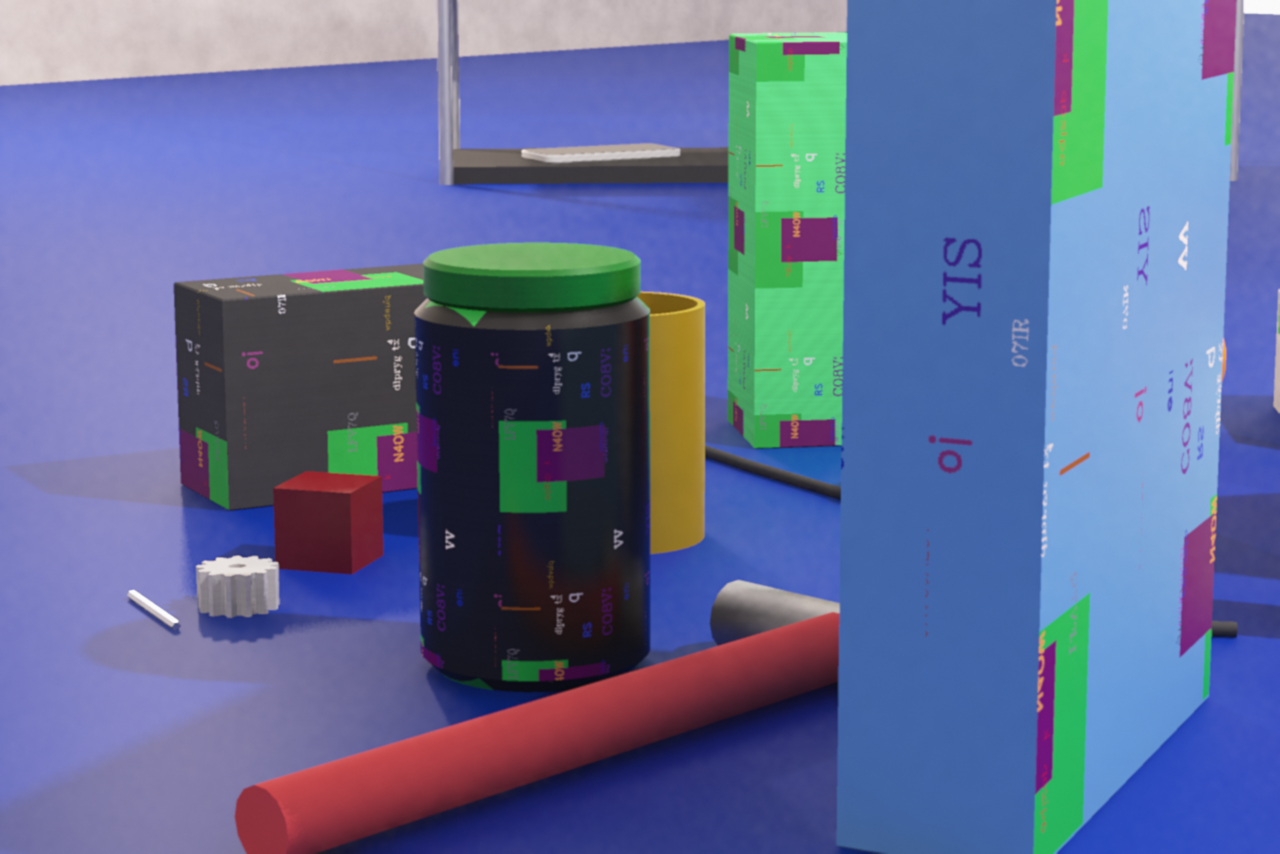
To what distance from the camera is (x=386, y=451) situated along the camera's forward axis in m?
1.282

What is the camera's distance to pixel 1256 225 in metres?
2.289

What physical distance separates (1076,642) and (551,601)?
221 millimetres

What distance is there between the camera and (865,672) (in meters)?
0.795

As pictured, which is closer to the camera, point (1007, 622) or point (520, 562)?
point (1007, 622)

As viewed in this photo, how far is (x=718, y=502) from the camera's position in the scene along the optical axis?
4.146 ft

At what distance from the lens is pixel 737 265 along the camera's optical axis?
1.412 m

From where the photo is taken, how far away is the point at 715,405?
1.500 metres

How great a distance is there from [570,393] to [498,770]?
6.18 inches

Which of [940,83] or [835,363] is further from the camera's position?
[835,363]

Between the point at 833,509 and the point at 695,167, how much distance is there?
140.8 cm

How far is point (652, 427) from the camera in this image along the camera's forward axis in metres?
1.155

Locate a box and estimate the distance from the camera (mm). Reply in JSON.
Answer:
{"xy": [786, 238], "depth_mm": 1364}

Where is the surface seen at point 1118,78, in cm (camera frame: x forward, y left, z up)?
(79.2, -14.0, 10.2)

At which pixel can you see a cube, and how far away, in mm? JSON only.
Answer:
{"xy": [328, 522], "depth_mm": 1131}

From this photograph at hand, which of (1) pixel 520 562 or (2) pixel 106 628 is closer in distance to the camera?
(1) pixel 520 562

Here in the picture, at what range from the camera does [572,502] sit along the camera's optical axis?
949mm

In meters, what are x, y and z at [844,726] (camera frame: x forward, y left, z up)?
(0.801, -0.060, -0.089)

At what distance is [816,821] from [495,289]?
22.4 centimetres
